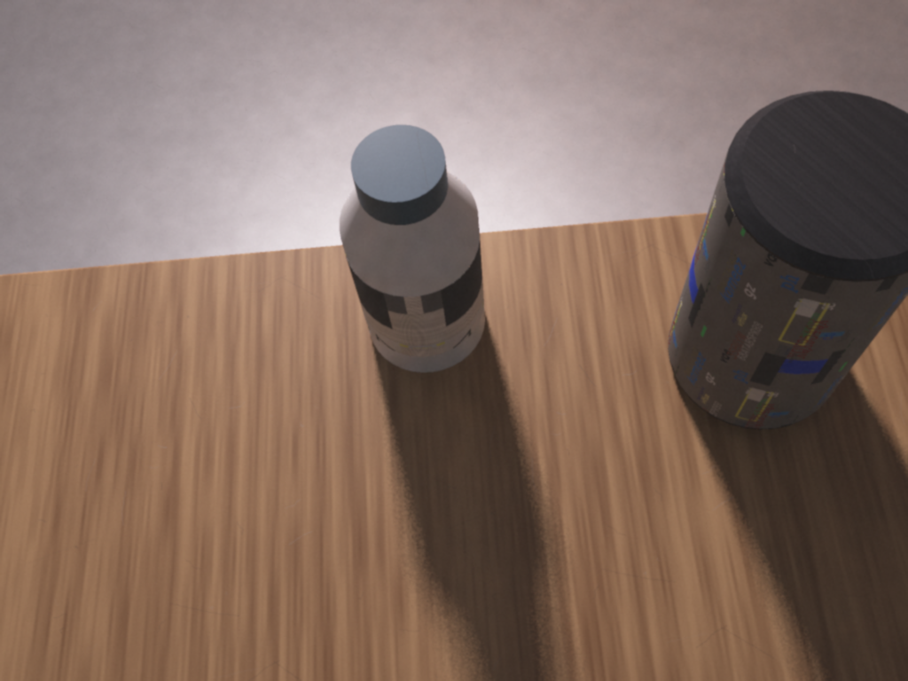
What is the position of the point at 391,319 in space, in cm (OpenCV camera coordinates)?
(-2.3, -0.8, 34.3)

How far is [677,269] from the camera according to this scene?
39.5 centimetres

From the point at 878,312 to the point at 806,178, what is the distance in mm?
47

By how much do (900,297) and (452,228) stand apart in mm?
138

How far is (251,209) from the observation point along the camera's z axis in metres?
1.536

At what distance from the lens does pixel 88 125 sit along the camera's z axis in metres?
1.635

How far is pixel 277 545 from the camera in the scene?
353 millimetres

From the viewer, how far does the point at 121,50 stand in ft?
5.602

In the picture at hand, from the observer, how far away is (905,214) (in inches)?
10.21

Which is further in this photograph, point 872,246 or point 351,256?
point 351,256

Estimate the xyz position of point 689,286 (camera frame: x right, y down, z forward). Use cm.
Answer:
(8.2, -1.9, 32.8)

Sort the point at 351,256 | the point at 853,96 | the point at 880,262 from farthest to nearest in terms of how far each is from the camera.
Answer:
the point at 351,256
the point at 853,96
the point at 880,262

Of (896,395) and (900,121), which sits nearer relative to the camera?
(900,121)

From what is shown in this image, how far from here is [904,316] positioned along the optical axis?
380mm

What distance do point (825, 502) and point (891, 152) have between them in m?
0.139

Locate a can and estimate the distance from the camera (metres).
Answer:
(794, 258), 0.258 metres

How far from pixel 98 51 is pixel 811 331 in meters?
1.694

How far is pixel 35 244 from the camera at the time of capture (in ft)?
5.022
